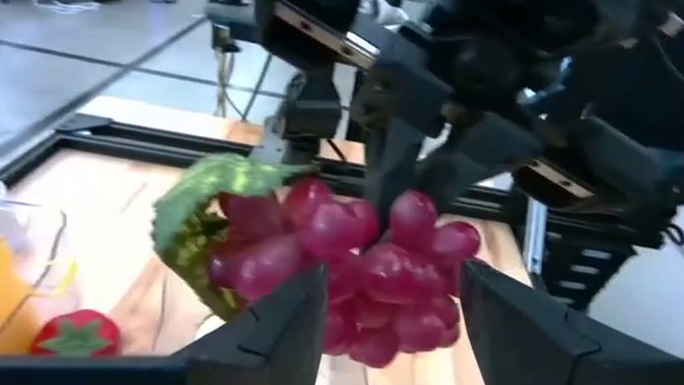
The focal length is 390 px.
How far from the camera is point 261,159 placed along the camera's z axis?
65.0 centimetres

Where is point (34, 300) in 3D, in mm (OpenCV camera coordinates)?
(-257, 90, 333)

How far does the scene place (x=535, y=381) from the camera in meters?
0.068

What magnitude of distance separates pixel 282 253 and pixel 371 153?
73mm

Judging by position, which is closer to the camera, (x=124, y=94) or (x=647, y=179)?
(x=647, y=179)

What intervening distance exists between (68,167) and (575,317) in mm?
687

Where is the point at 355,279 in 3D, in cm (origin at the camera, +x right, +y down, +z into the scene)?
(0.5, 3.0, 13.3)

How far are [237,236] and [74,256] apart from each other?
427 millimetres

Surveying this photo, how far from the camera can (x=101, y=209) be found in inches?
20.95

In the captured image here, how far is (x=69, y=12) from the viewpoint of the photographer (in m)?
3.699

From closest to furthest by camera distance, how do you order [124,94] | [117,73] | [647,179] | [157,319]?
[647,179], [157,319], [124,94], [117,73]

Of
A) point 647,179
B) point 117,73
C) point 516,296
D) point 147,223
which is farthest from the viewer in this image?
point 117,73

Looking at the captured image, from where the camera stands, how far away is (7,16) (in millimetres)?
3382

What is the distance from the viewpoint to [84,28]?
346.8 centimetres

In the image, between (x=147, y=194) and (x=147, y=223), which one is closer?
(x=147, y=223)

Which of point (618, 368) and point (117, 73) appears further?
point (117, 73)

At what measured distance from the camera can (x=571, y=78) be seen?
0.517 meters

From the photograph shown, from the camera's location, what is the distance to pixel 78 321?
0.336m

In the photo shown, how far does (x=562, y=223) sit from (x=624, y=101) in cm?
21.9

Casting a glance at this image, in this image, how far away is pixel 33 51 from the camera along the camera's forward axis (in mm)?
2956

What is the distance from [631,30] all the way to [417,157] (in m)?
0.081

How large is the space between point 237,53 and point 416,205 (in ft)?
3.380

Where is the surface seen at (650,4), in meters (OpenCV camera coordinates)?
(0.098, -0.060, 0.119)
